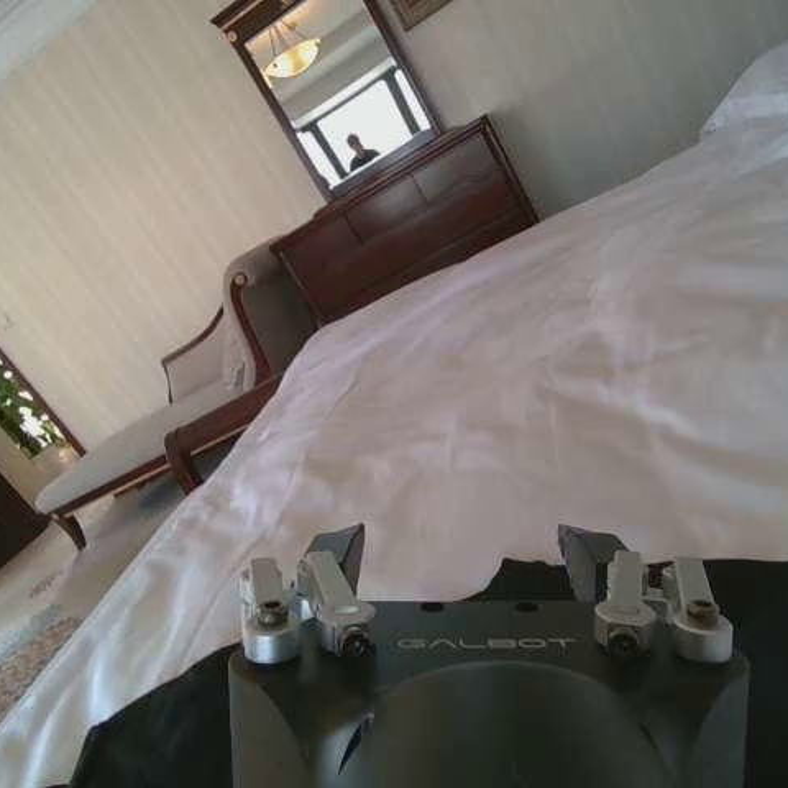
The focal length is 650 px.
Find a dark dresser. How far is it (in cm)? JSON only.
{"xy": [448, 201], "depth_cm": 286.3}
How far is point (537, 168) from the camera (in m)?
3.21
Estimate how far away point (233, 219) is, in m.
3.50
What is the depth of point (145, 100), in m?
3.29
